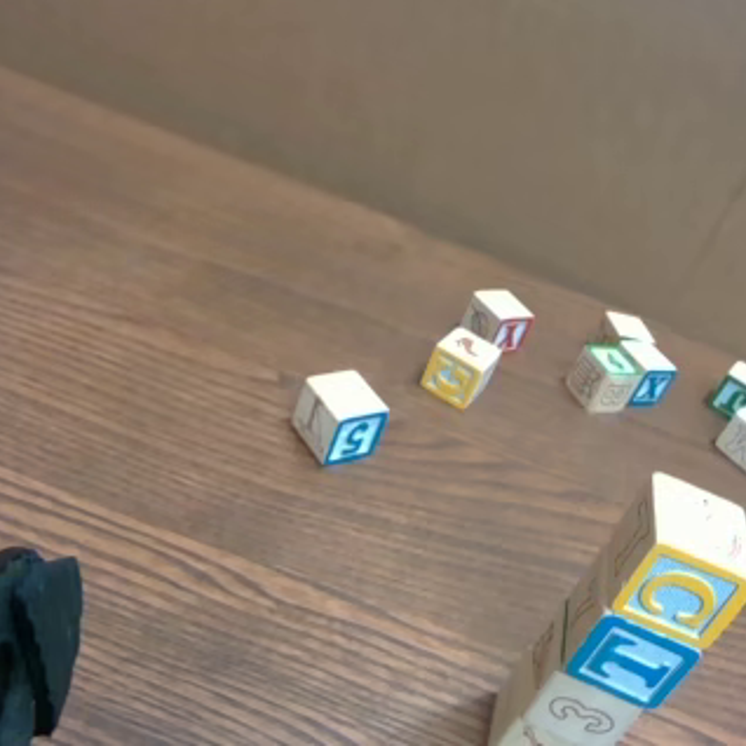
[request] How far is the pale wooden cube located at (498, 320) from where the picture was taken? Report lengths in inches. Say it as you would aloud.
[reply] Nineteen inches
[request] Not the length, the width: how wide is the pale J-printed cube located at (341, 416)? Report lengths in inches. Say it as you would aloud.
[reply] Two inches
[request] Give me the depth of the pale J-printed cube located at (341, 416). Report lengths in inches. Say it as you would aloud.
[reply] Thirteen inches
